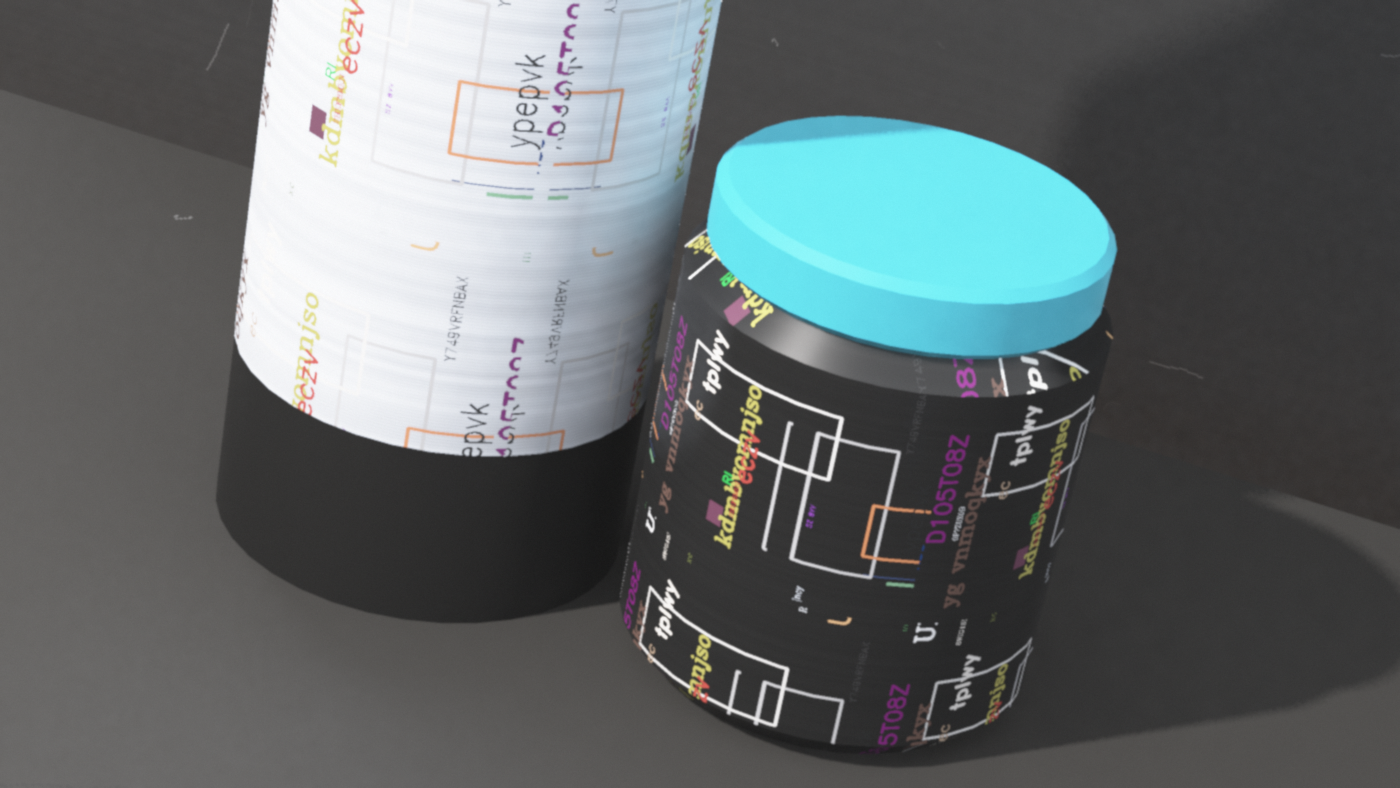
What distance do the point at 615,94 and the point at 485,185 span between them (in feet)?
0.099

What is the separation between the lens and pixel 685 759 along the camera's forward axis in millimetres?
656

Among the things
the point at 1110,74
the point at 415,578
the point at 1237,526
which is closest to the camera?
the point at 415,578

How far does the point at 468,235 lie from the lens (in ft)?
2.108

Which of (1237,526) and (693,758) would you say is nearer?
(693,758)

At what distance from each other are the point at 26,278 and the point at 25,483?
0.094 meters

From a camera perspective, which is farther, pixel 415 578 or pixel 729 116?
pixel 729 116

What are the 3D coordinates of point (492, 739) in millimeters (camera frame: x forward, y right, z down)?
(651, -41, 67)

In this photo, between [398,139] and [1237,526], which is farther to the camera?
[1237,526]

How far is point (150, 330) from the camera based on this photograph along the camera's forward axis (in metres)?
0.773

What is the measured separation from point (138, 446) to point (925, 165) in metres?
0.187

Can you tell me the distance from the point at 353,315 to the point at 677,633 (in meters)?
0.090

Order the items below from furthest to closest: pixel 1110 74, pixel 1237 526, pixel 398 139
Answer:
pixel 1110 74, pixel 1237 526, pixel 398 139

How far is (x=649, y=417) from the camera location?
2.551ft

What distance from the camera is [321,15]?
63.7 centimetres

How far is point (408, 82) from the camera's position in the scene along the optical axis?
0.630 metres

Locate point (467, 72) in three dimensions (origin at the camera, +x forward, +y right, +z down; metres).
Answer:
(0.627, -0.044, -0.060)

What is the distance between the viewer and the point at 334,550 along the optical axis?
2.229 ft

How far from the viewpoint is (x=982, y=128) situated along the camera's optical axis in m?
0.853

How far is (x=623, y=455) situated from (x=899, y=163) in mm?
87

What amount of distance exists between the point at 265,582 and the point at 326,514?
0.073 ft

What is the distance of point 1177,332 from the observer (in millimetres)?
857

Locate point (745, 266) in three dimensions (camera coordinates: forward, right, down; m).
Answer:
(0.633, 0.009, -0.024)
